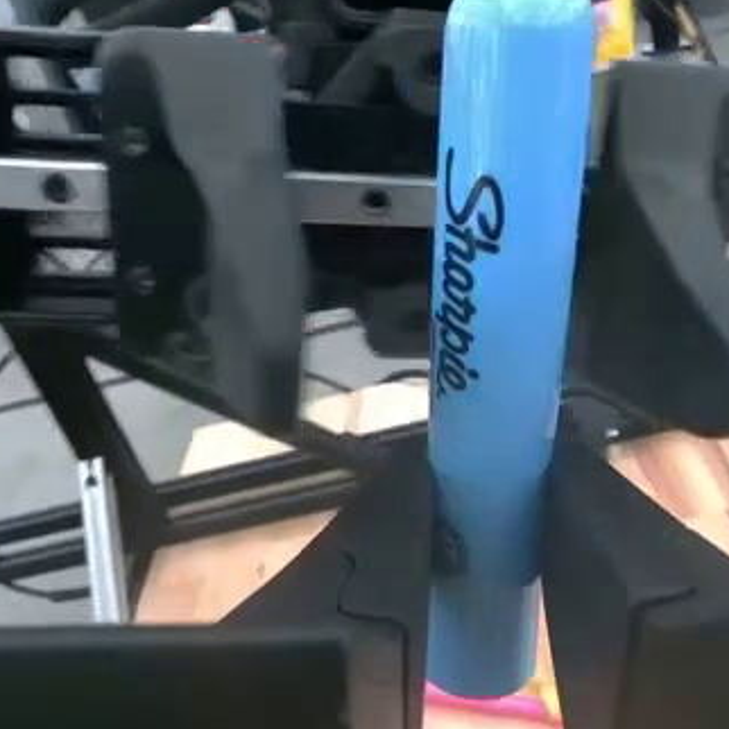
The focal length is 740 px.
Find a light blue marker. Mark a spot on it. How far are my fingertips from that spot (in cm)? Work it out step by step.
Where the fingertips would meet: pixel (473, 472), depth ~ 10.9 cm
Light blue marker: pixel (524, 21), depth ~ 7.4 cm
Ahead = object depth - fingertip depth = 7.4 - 10.9 = -3.5 cm
Right of the fingertips ~ 0.2 cm
Down from the fingertips ~ -5.1 cm
Total distance = sqrt(ahead**2 + right**2 + down**2) = sqrt((-3.5)**2 + 0.2**2 + (-5.1)**2) = 6.2 cm
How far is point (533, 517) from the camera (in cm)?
9.2
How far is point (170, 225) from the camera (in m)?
0.130
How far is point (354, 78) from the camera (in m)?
0.148
